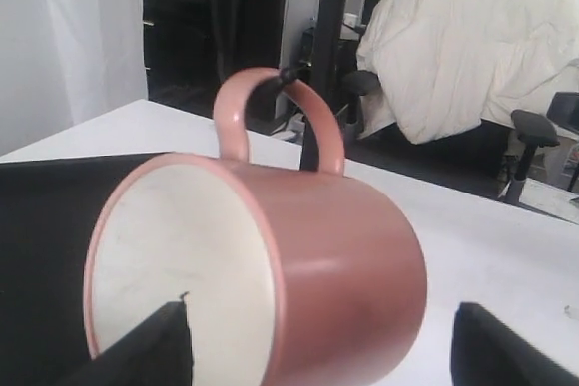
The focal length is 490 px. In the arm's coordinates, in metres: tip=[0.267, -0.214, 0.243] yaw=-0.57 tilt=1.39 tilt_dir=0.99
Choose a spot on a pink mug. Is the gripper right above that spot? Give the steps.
Pink mug: pixel (339, 277)
Spot straight below the gripper: (321, 360)
Gap right in the picture: about 0.004 m
Gap up in the picture: about 0.018 m
Picture right, in the arm's axes = (cos(yaw), sin(yaw)) = (cos(-0.57), sin(-0.57)) = (0.842, -0.540)
Picture up, in the arm's axes = (-sin(yaw), cos(yaw)) = (0.540, 0.842)
Move = gap right * picture right + gap up * picture up = 0.004 * (0.842, -0.540) + 0.018 * (0.540, 0.842) = (0.013, 0.013) m
Target = tip + move = (0.267, -0.214) + (0.013, 0.013) = (0.280, -0.201) m
Distance to move = sqrt(0.013^2 + 0.013^2) = 0.018 m
Lined up (within 0.02 m)? 0.018 < 0.02, so yes
